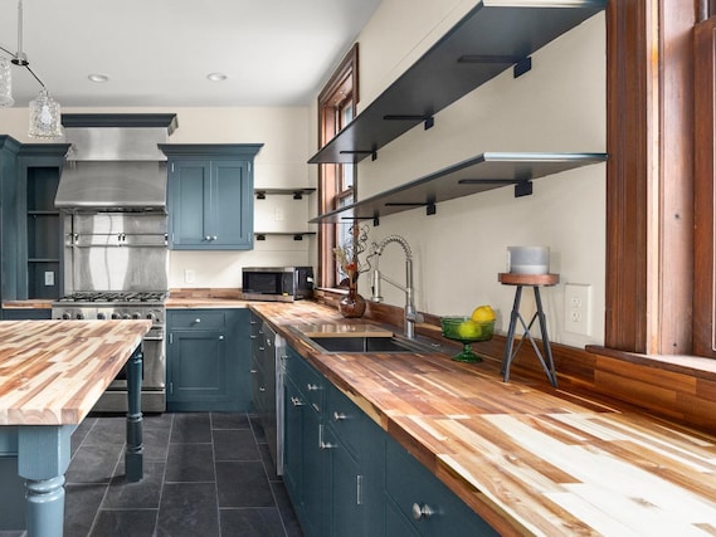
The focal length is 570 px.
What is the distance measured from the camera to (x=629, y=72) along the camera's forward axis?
138cm

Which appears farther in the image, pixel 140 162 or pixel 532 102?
pixel 140 162

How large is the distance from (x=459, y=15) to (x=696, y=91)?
106 cm

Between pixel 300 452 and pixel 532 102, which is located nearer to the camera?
pixel 532 102

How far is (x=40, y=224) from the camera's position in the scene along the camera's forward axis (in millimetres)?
5252

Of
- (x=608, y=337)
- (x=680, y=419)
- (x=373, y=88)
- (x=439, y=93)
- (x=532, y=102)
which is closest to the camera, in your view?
(x=680, y=419)

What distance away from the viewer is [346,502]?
5.58 ft

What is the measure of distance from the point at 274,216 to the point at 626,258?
417cm

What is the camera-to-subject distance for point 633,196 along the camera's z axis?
1367mm

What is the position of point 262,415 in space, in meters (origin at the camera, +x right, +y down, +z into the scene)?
(-0.64, 0.98, 3.78)

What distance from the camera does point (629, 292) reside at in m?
1.38

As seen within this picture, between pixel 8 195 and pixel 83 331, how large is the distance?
8.71 ft

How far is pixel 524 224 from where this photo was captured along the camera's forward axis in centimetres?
185

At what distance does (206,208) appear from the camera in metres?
4.98

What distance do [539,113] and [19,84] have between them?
4.46 metres

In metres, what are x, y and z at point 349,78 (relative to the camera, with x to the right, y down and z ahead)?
(-0.06, -1.36, 4.05)

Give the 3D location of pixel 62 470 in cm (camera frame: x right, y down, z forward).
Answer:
(-72, 50, 139)

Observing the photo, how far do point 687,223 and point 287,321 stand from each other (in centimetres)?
226

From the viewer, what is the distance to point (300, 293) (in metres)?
4.83

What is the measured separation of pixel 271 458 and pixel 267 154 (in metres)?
2.92

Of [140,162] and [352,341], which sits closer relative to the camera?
[352,341]

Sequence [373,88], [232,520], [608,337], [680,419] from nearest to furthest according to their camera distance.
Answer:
1. [680,419]
2. [608,337]
3. [232,520]
4. [373,88]

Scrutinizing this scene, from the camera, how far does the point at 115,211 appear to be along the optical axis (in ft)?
16.6
